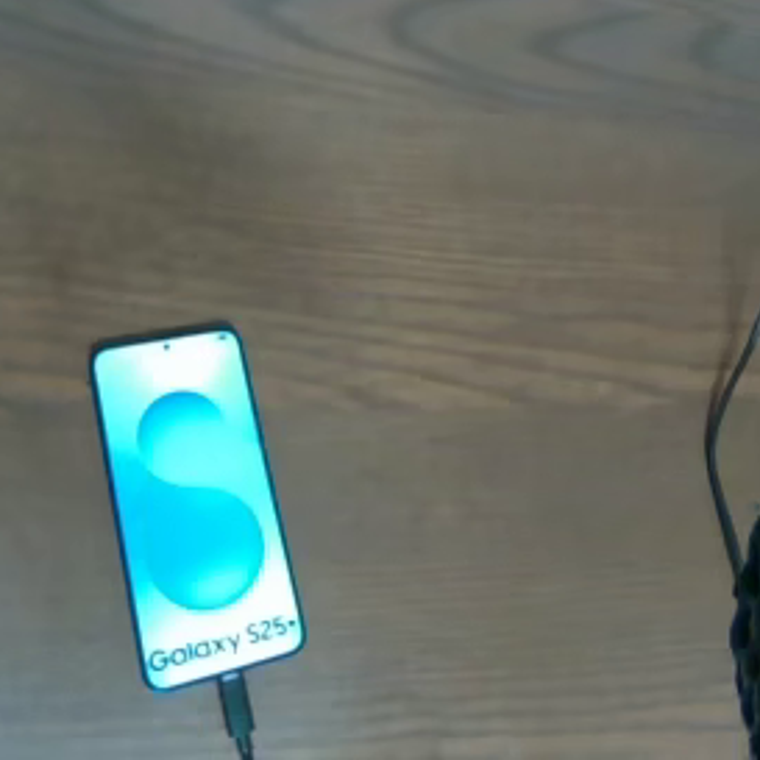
Q: open gripper how much for the phone seen at x=199, y=519 (m)?
A: Best guess: 0.073 metres.
Q: From the image, estimate how long the phone seen at x=199, y=519 really is. Give it in m.
A: Probably 0.160 metres.
